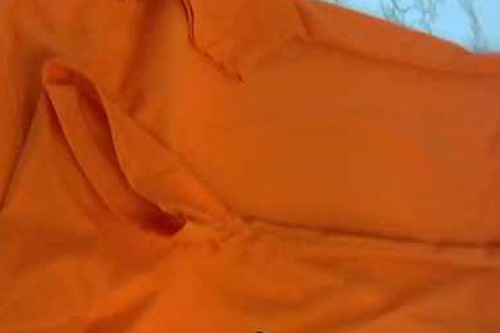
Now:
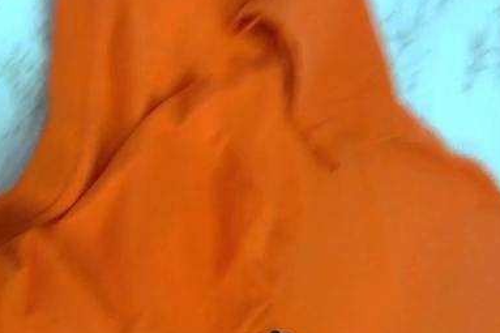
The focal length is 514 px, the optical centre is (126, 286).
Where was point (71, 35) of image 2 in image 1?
[17, 223]
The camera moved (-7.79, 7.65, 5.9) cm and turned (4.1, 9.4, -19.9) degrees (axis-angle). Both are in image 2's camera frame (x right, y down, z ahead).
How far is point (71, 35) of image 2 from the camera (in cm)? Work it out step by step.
Match in image 1: (17, 223)
Lens distortion: small
Corrected for the turn = (17, 223) rotated by (-4.1, -9.4, 19.9) degrees = (-49, 208)
Shift in y = 208 − 35 = 173 px
Pixels from centre = 208 − 286 = -78 px
Depth = (focal length × move down − pixels from centre × move ahead) ÷ shift = (514 × 7.65 − (-78) × 5.9) ÷ 173 = (3932.1 − (-460.2)) ÷ 173 = 4392.3 ÷ 173 = 25.4 cm
